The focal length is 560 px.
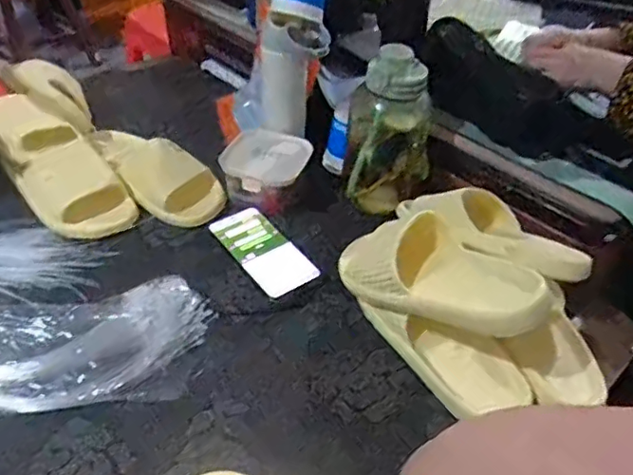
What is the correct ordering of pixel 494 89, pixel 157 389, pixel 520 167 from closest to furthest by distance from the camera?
1. pixel 157 389
2. pixel 520 167
3. pixel 494 89

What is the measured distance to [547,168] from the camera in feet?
2.291

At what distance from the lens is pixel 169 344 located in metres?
0.585

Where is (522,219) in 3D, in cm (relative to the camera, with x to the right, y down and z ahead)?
(26.5, -2.3, 72.7)

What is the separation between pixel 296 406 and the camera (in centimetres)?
55.3

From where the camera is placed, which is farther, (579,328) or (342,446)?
(579,328)

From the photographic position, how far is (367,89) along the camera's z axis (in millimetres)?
711

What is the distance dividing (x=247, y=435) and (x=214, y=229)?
0.960ft

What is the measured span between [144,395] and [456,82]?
1.941 ft

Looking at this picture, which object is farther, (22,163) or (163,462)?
(22,163)

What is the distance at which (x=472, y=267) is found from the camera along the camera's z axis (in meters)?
0.539

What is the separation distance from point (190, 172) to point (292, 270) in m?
0.218

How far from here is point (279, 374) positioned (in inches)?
22.66

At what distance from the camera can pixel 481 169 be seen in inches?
29.12

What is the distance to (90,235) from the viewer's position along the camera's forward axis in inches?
28.14

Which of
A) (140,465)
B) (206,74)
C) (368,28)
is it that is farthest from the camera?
(206,74)

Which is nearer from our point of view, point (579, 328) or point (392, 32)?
point (579, 328)

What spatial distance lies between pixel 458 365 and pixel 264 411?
20.1 cm

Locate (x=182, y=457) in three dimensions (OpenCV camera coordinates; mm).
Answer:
(-121, 199, 511)

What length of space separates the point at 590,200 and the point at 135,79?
0.951 metres

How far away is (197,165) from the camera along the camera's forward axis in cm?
79.1

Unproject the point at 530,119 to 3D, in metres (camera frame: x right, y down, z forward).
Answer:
(0.286, -0.157, 0.751)

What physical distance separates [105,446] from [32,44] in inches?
99.58
